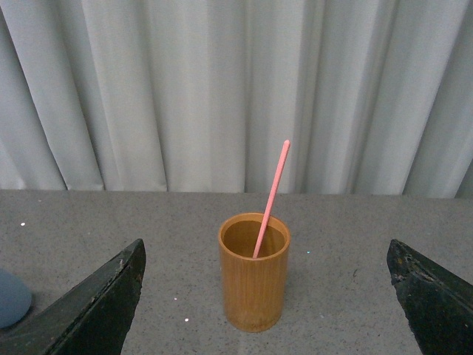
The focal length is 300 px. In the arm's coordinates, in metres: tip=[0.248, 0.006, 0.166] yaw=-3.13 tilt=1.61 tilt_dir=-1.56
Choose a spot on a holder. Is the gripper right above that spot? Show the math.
Holder: pixel (253, 277)
Going straight down, the gripper lands: below the image
Offset right in the image ~ 0.005 m
Offset up in the image ~ 0.155 m
Image right, in the arm's axes = (cos(yaw), sin(yaw)) = (cos(-3.13), sin(-3.13)) = (-1.000, -0.012)
Image up, in the arm's axes = (-sin(yaw), cos(yaw)) = (0.012, -1.000)
Move = offset right * image right + offset up * image up = 0.005 * (-1.000, -0.012) + 0.155 * (0.012, -1.000) = (-0.003, -0.155) m
New position = tip + move = (0.248, 0.006) + (-0.003, -0.155) = (0.245, -0.149) m
Length of the move = sqrt((-0.003)**2 + (-0.155)**2) = 0.155 m
Lined up (within 0.02 m)? 0.155 >= 0.02, so no
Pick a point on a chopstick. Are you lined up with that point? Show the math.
Chopstick: pixel (271, 198)
Going straight down, the gripper lands: below the image
Offset right in the image ~ 0.031 m
Offset up in the image ~ 0.228 m
Image right, in the arm's axes = (cos(yaw), sin(yaw)) = (cos(-3.13), sin(-3.13)) = (-1.000, -0.012)
Image up, in the arm's axes = (-sin(yaw), cos(yaw)) = (0.012, -1.000)
Move = offset right * image right + offset up * image up = 0.031 * (-1.000, -0.012) + 0.228 * (0.012, -1.000) = (-0.028, -0.228) m
New position = tip + move = (0.248, 0.006) + (-0.028, -0.228) = (0.220, -0.222) m
Length of the move = sqrt((-0.028)**2 + (-0.228)**2) = 0.230 m
Lined up (within 0.02 m)? 0.230 >= 0.02, so no
